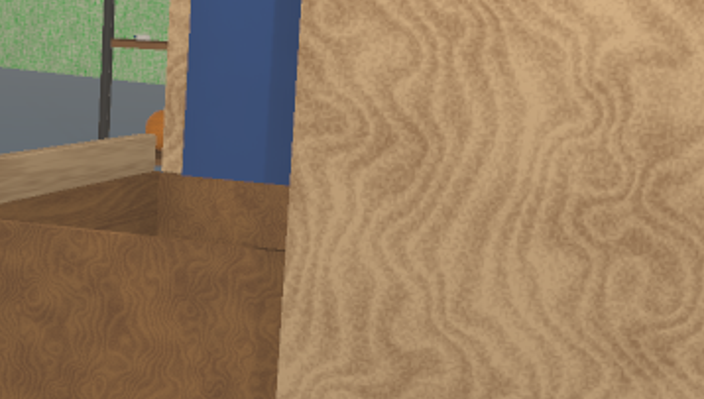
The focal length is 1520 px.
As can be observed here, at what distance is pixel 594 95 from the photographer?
81.1 cm

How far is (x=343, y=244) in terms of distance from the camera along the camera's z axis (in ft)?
2.797

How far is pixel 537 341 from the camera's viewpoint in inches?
32.71

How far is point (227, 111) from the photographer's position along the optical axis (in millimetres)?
873

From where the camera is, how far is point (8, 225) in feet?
2.998

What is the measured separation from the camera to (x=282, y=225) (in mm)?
1232

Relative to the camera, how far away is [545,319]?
2.719 ft
